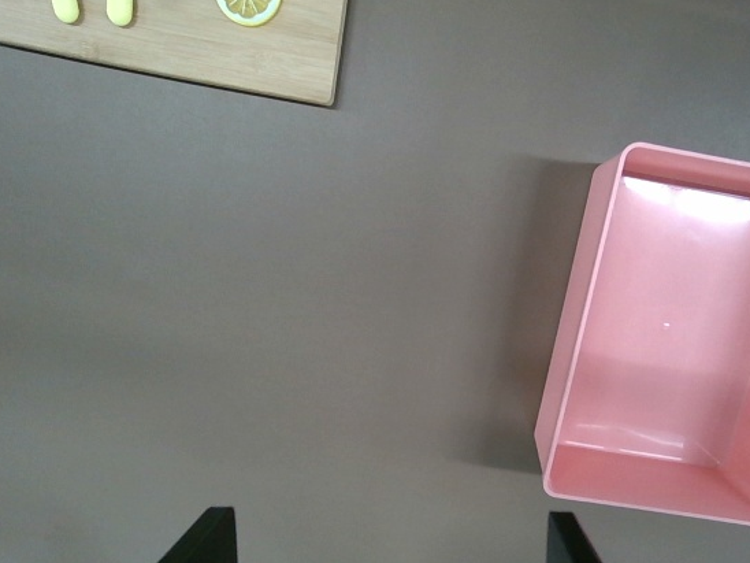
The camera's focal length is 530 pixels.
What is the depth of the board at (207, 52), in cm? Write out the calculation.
True span ≈ 27.7 cm
Edges: (41, 52), (341, 52)
Span in the image = 341 - 41 = 300 px
Depth = focal length * true span / span in the image = 530 * 27.7 / 300 = 48.9 cm
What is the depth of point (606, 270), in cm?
54.4
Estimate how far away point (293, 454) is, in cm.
59.1
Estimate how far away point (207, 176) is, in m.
0.519
